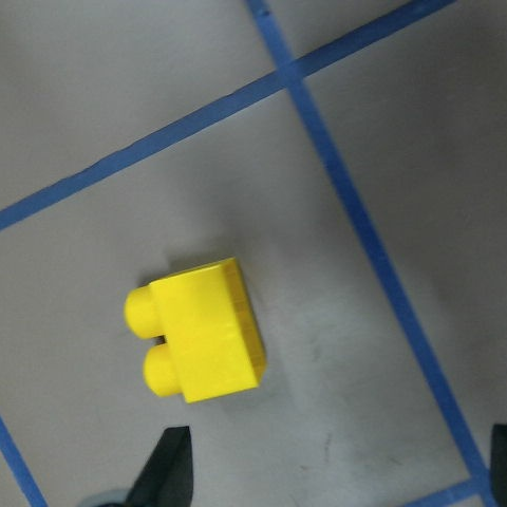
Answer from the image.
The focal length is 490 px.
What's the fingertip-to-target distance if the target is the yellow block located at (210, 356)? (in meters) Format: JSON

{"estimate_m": 0.097}

